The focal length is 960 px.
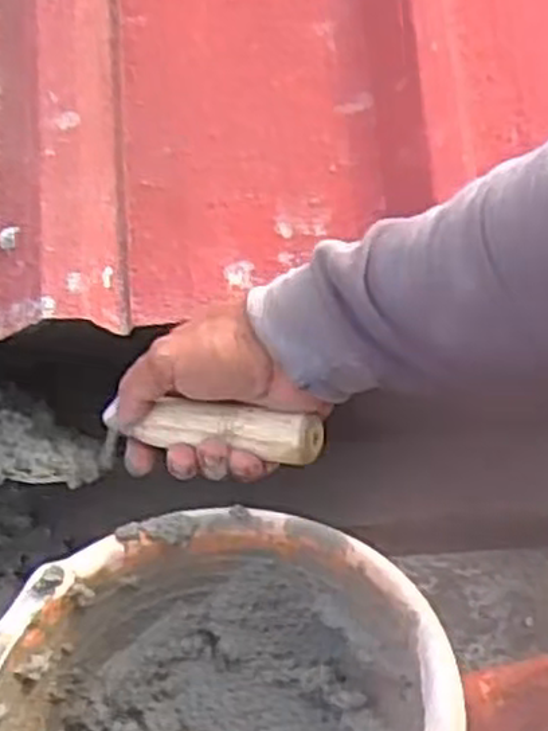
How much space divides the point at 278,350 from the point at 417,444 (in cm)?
31.2

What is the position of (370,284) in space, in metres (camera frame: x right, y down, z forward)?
(0.047, -0.040, 0.490)

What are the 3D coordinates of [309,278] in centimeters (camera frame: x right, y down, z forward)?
(1.8, -4.5, 51.5)

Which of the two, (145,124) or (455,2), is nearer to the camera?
(145,124)

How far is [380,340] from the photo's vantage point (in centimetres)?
49.0

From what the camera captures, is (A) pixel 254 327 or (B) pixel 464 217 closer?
(B) pixel 464 217

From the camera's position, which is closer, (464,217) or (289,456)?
(464,217)

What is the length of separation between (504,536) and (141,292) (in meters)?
0.374

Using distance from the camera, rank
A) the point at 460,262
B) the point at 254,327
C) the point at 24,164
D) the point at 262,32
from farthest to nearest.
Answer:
the point at 262,32
the point at 24,164
the point at 254,327
the point at 460,262

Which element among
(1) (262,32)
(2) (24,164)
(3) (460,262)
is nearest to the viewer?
(3) (460,262)

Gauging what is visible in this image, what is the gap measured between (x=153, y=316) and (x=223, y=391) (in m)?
0.085

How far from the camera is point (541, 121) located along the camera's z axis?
709 millimetres

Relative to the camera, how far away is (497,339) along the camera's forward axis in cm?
43.4

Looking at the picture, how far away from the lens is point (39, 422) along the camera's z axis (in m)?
0.656

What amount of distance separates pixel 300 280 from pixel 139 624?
22.7 centimetres

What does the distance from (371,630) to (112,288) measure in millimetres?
262

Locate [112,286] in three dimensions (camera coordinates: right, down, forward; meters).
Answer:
(-0.101, -0.049, 0.606)

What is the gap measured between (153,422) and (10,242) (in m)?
0.144

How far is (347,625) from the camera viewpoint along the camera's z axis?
1.808 feet

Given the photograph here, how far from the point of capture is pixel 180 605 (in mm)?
578

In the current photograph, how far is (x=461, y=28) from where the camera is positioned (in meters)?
0.725

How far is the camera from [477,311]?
43.4 cm

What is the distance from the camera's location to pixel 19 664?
500 mm
